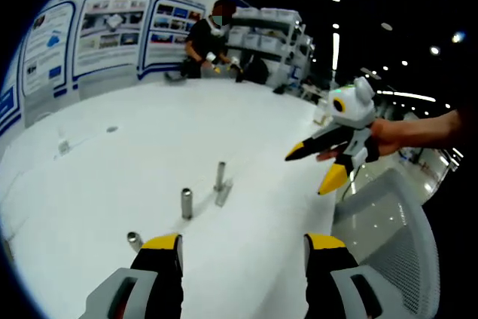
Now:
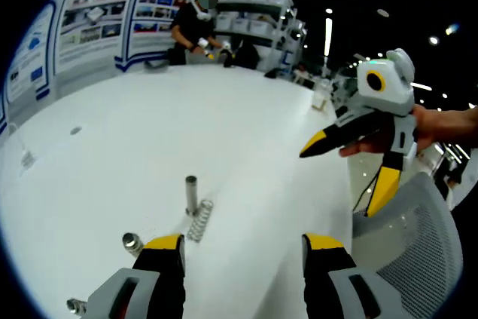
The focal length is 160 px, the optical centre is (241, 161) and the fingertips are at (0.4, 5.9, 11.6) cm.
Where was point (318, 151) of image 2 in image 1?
[297, 157]
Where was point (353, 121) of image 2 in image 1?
[325, 134]
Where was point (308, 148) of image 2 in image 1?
[290, 154]
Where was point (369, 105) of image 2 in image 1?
[338, 122]
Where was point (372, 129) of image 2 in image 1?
[340, 140]
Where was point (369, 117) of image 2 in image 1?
[338, 131]
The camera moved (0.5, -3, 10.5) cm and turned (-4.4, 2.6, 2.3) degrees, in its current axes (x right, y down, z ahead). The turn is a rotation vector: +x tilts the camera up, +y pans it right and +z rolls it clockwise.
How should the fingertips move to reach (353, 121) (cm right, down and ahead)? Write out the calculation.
Match in image 1: (325, 134)
Lens distortion: too large to triangulate
Depth ~ 16.8 cm
Right of the camera ~ 14.8 cm
Down from the camera ~ -5.2 cm
Offset = (right, down, depth) - fingertips = (14.8, -5.2, 16.8) - (0.4, 5.9, 11.6) = (14.4, -11.1, 5.2) cm
If I closed now, would that point be between the fingertips? no
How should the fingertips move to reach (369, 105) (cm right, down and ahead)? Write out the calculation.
Match in image 1: (338, 122)
Lens distortion: too large to triangulate
Depth ~ 15.3 cm
Right of the camera ~ 17.3 cm
Down from the camera ~ -7.4 cm
Offset = (right, down, depth) - fingertips = (17.3, -7.4, 15.3) - (0.4, 5.9, 11.6) = (16.9, -13.3, 3.7) cm
If I closed now, would that point be between the fingertips? no
